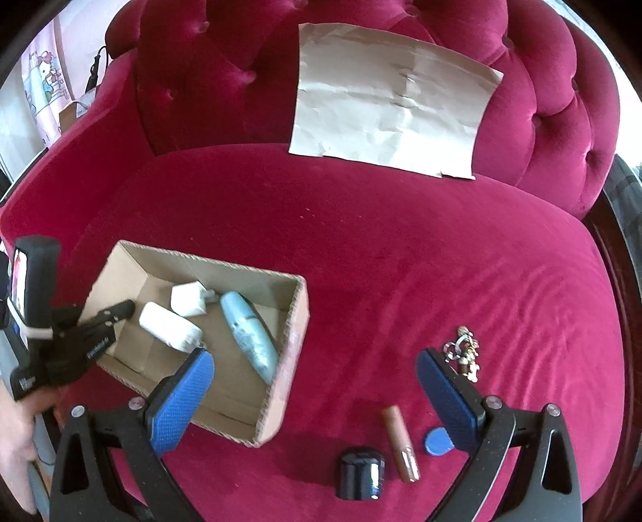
[request] Checking: how far is the spot at pixel x=230, y=183 from my camera right now? Use cm. Digits only.
[reply] 33.1
[request] Pick the farther one: the spot at pixel x=228, y=226 or the spot at pixel x=461, y=384.
[reply] spot at pixel x=228, y=226
[request] depth of the spot at pixel x=215, y=95
Use cm. Digits only.
[reply] 33.7
[request] Depth reading at the spot at pixel x=361, y=76? Use cm. Digits only.
[reply] 27.4
[request] how far apart the spot at pixel x=303, y=407 and the spot at pixel x=215, y=95
Use cm. Digits only.
[reply] 50.5
[request] Estimate how far the spot at pixel x=454, y=139 lies from the spot at pixel x=461, y=384 in the physical scene. Use cm. Digits only.
[reply] 39.7
